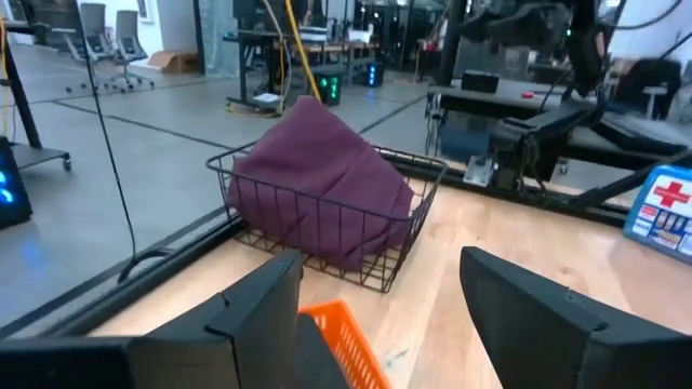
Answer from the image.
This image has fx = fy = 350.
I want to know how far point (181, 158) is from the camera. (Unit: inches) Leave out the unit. 120.8
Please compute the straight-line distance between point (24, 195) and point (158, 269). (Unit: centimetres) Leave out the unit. 229.3
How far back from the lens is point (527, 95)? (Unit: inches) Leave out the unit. 42.8
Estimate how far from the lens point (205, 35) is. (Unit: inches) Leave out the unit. 217.2
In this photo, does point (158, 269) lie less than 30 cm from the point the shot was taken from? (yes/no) no
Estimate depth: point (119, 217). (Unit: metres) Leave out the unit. 2.123
